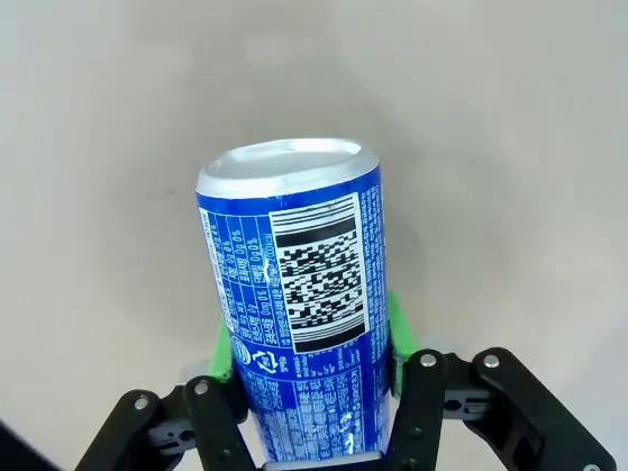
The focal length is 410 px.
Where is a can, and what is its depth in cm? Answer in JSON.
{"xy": [292, 207], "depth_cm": 9.4}
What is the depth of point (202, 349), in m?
0.201
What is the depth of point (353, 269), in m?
0.101
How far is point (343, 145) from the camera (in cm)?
11.0
